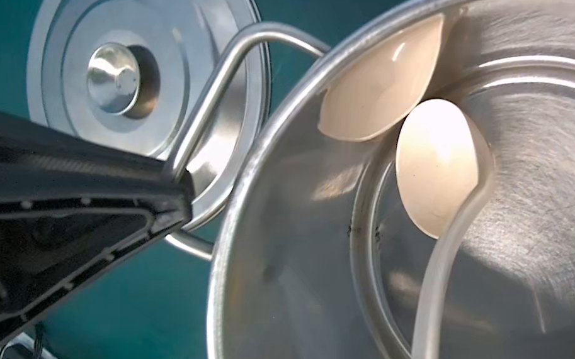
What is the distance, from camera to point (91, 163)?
180mm

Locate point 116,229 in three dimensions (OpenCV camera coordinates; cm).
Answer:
(-6.0, 1.8, 18.7)

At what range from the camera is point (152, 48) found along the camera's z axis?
42.5 cm

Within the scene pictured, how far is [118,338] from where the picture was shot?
475 millimetres

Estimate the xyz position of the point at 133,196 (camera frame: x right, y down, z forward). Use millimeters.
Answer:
(-52, 6, 178)

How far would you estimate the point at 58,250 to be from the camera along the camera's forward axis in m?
0.186

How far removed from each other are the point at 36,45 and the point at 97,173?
1.268 feet

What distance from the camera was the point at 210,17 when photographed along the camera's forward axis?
39.6 centimetres

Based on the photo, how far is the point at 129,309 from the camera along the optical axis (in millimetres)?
466

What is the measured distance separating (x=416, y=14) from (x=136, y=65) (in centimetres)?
32.2

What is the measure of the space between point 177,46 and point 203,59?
0.097ft

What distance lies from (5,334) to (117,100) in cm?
27.3

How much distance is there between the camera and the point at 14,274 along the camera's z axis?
0.180m

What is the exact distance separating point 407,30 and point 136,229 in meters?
0.126

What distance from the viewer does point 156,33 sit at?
0.422 m

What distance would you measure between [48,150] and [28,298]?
4.9cm

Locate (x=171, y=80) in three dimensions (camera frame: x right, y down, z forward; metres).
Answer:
(-0.093, -0.081, 0.415)

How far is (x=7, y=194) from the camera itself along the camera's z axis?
6.38 inches
